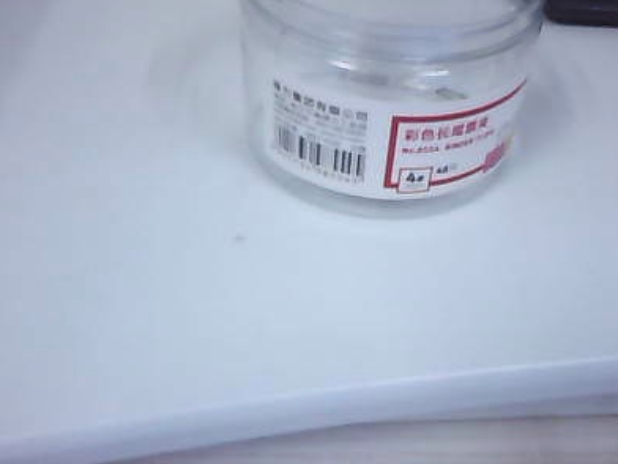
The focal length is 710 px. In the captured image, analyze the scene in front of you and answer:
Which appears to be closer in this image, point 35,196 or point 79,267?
point 79,267

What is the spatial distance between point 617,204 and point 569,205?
0.02 metres

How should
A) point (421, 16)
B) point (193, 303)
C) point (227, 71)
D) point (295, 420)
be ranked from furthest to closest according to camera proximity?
point (227, 71) > point (421, 16) > point (193, 303) > point (295, 420)

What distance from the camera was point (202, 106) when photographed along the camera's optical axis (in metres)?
0.28

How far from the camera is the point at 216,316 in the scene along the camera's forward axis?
208 mm

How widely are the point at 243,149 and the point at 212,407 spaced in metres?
0.11

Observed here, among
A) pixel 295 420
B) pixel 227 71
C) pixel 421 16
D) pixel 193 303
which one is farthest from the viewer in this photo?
pixel 227 71

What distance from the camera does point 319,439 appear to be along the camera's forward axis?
0.24 metres

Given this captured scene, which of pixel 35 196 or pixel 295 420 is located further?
pixel 35 196

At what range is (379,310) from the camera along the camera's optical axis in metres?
0.21

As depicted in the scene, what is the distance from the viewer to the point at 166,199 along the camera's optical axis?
0.802ft

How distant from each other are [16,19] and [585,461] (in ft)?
0.96

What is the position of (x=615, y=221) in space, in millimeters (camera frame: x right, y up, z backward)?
(105, 4, -240)

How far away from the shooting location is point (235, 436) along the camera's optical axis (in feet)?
0.61

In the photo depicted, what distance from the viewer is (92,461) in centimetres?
18.3

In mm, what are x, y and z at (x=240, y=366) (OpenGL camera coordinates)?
(-19, -37, -195)

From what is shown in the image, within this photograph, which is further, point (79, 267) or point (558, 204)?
point (558, 204)

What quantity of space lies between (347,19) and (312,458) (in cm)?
13.6

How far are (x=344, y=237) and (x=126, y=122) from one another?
10.0 cm

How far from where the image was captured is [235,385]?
7.50 inches

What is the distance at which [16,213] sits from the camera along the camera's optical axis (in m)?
0.24

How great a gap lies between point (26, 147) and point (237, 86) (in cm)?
8.3

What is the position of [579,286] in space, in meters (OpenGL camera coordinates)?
(0.085, -0.017, -0.218)
